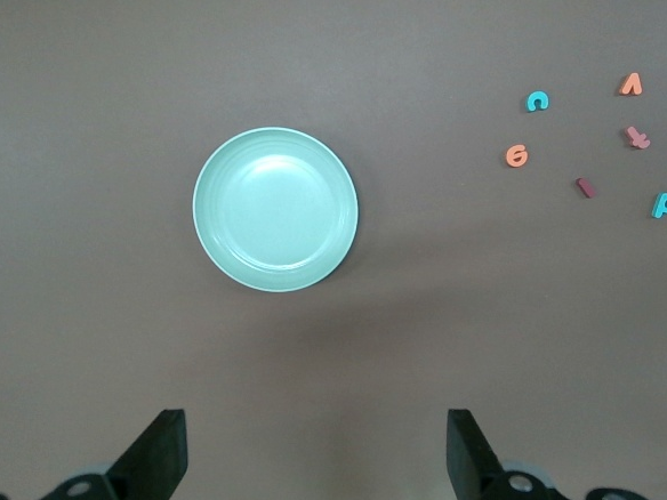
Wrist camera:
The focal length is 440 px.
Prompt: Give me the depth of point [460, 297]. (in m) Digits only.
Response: 0.569

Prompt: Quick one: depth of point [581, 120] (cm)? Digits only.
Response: 52.1

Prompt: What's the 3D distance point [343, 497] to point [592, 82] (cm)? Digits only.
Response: 64.0

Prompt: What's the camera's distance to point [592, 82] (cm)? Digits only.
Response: 51.2

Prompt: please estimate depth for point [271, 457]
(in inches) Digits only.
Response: 24.6

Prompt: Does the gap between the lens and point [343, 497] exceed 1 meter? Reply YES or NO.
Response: NO

